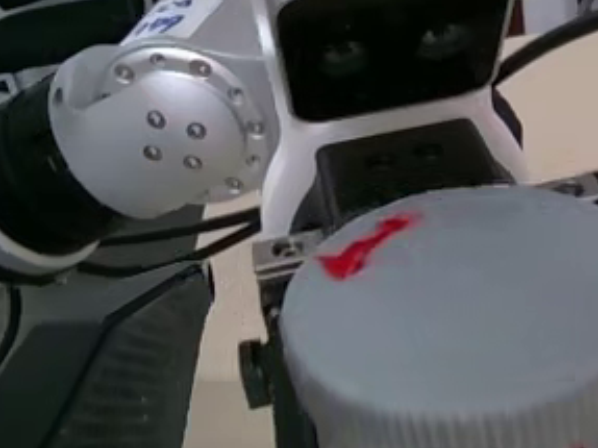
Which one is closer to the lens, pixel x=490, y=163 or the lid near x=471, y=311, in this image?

the lid near x=471, y=311

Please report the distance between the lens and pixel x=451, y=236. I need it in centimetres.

approx. 10.4 centimetres

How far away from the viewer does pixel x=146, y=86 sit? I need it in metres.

approx. 0.246 metres

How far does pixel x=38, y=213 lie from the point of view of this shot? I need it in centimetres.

approx. 28.4 centimetres

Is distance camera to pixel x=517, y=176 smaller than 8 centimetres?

no

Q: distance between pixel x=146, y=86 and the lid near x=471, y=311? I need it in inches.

approx. 6.9 inches

